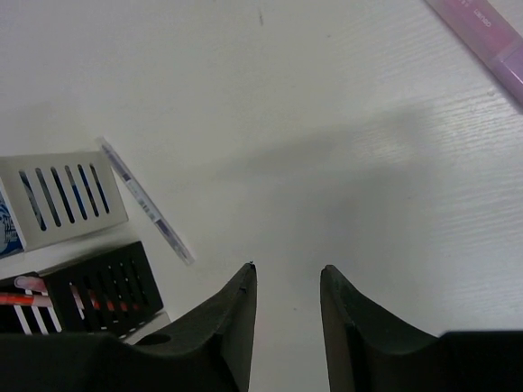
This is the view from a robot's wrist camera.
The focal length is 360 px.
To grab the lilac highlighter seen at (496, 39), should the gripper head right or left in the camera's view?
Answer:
Right.
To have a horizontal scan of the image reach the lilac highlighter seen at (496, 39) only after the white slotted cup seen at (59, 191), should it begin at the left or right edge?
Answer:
Left.
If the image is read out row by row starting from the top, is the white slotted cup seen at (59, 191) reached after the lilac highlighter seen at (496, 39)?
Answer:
Yes.
